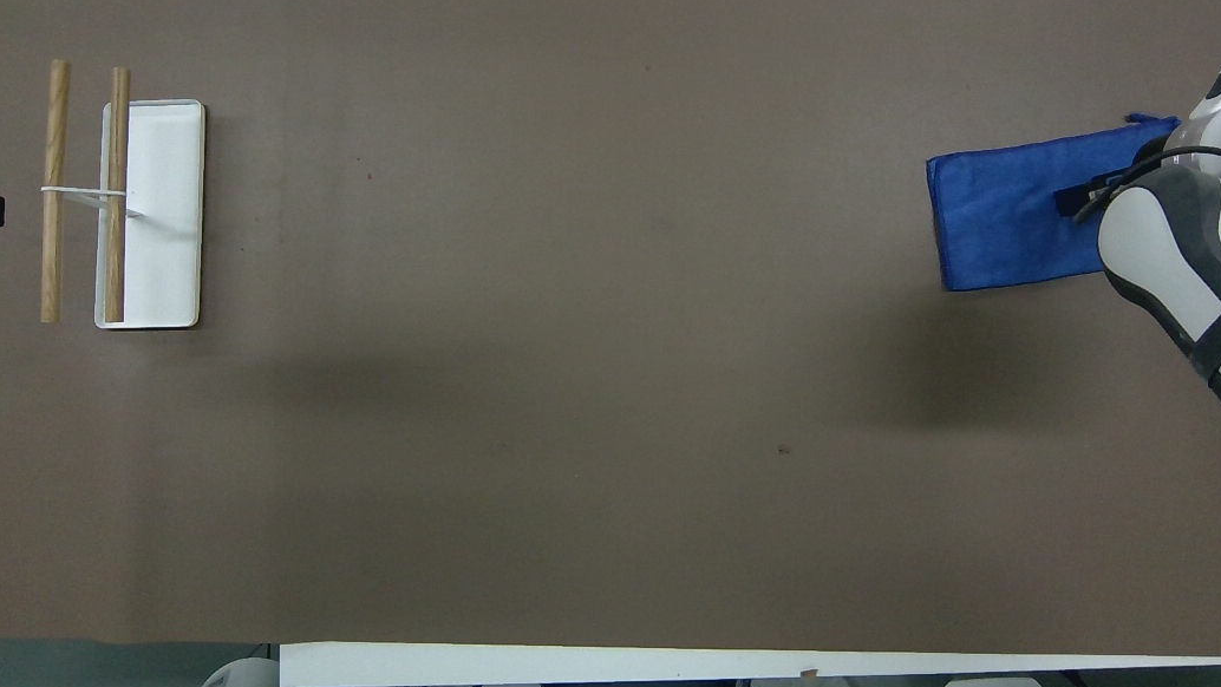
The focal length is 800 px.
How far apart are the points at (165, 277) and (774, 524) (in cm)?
68.6
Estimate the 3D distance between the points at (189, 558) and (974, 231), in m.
0.877
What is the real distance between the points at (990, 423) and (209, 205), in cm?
85.2
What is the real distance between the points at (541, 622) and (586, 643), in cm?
5.0
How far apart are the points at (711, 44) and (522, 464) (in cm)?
49.2
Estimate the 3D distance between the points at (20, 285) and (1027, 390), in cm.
106.6
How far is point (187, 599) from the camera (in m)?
0.813
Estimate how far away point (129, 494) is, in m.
0.814
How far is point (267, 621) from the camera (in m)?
0.811
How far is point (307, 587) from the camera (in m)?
0.815
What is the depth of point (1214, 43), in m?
0.877
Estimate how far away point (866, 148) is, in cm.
86.8
